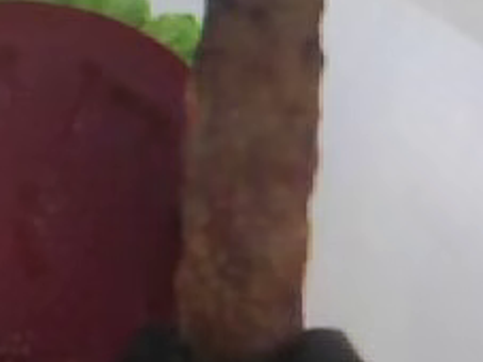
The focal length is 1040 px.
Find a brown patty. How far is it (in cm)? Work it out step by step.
Location: (247, 216)
Opposite edges: (184, 254), (305, 261)
Span in the image = sqrt((305 - 184)^2 + (261 - 254)^2) = 121 px
Real span: about 1.4 cm
Distance from the camera = focal length * real span / span in the image = 1040 * 1.4 / 121 = 12.0 cm
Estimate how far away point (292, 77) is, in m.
0.12
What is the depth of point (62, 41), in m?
0.20
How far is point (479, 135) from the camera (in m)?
0.24
